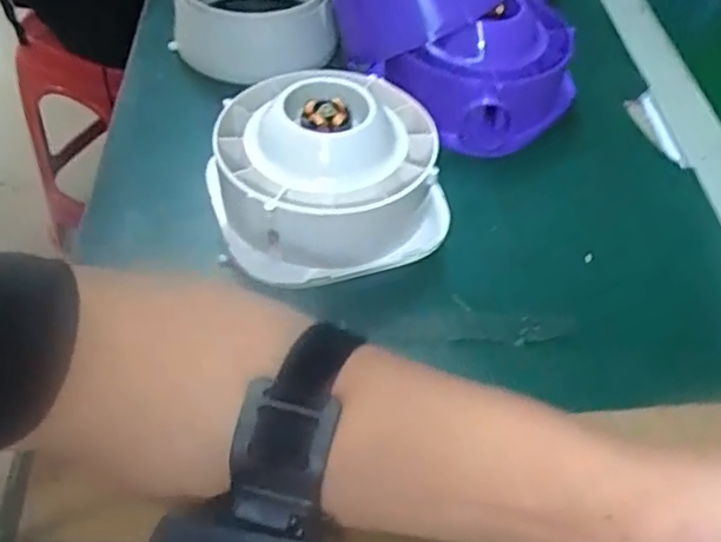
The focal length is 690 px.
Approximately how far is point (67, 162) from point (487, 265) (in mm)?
1265

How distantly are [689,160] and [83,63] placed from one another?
37.26 inches

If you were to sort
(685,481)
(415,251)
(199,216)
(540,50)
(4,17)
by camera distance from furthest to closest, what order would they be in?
(4,17) → (199,216) → (540,50) → (415,251) → (685,481)

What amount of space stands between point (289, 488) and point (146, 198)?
1.764ft

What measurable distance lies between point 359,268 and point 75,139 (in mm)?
1160

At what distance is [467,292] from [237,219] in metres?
0.138

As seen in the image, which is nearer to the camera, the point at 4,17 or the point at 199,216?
the point at 199,216

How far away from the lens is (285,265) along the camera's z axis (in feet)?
1.328

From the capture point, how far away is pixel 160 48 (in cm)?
57.0

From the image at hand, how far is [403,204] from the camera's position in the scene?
0.388 meters

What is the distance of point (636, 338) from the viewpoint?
14.90 inches

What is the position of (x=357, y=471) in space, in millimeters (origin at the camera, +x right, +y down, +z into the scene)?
(-1, 73, 254)

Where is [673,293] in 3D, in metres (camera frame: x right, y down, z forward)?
(0.177, 0.013, 0.394)

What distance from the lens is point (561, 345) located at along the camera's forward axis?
37.9cm

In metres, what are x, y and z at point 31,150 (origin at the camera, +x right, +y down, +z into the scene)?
(-0.623, -0.228, 1.313)

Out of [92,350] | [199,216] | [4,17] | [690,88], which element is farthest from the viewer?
[4,17]

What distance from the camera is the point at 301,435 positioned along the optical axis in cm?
25.2

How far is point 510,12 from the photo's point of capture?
464 millimetres

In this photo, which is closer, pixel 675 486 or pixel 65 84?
pixel 675 486

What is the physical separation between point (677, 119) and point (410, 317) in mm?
282

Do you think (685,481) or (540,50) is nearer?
(685,481)

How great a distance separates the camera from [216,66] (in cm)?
58.8

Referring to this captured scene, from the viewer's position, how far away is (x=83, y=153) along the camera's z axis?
1.431 metres
